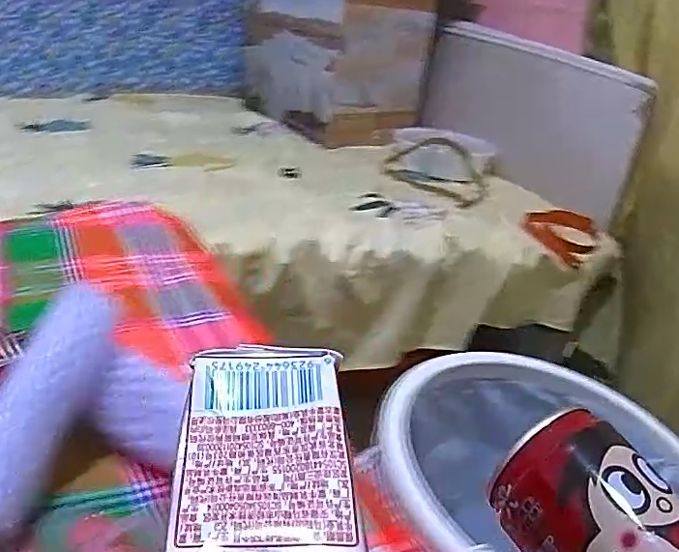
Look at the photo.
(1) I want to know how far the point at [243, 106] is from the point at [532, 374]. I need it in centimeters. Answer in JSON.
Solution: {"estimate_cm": 132.8}
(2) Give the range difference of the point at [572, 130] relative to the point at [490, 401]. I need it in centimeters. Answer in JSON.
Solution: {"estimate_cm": 79.6}
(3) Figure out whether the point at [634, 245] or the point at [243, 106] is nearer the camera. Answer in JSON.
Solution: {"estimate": "point at [634, 245]"}
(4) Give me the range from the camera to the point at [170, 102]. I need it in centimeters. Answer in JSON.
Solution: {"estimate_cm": 144.9}
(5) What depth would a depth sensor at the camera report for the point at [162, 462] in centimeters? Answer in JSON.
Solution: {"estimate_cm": 23.4}
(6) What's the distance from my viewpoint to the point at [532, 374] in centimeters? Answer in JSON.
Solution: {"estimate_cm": 41.5}
